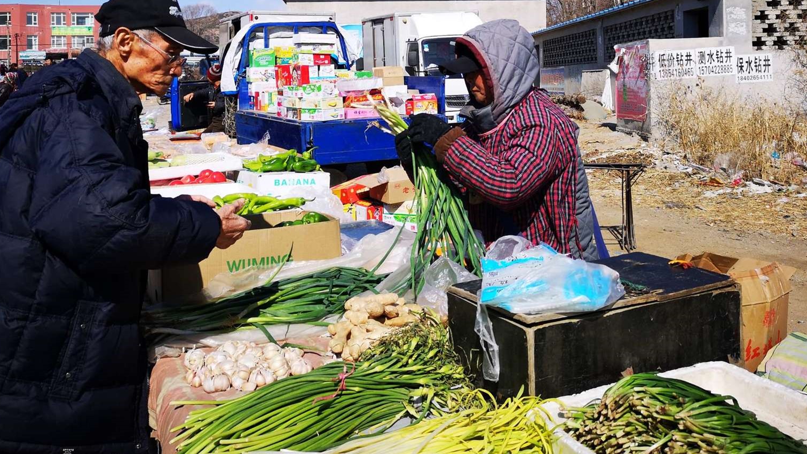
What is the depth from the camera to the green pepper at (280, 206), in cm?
426.6
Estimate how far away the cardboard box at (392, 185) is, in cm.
576.6
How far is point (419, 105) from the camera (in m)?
7.137
